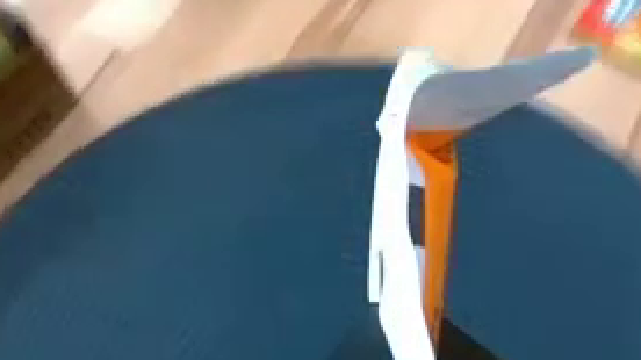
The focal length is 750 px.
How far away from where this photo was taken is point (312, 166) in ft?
1.216

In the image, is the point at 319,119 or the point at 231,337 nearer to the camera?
the point at 231,337

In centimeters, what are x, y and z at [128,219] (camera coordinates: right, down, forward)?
(-9.2, 1.9, 36.6)

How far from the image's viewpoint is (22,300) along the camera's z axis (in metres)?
0.350

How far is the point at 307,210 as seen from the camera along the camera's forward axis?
0.359 m

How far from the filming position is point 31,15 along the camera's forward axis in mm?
441

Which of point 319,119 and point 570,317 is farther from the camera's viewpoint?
point 319,119

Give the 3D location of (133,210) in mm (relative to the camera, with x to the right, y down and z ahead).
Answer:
(-90, 15, 368)

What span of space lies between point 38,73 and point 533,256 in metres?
0.253

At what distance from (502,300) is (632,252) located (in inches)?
2.53

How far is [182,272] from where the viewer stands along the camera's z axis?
1.147 ft

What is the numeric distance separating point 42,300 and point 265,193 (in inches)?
4.49

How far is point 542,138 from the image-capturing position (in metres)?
0.367

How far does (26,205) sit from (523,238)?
0.789ft

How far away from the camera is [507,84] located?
111mm

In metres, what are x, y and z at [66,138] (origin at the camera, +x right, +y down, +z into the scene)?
(-0.132, -0.021, 0.397)

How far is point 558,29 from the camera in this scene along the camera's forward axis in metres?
0.402

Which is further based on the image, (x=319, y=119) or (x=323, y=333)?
(x=319, y=119)

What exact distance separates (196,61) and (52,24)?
9.1 centimetres

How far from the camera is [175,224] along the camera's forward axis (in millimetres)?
362

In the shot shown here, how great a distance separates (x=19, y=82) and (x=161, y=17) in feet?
0.311
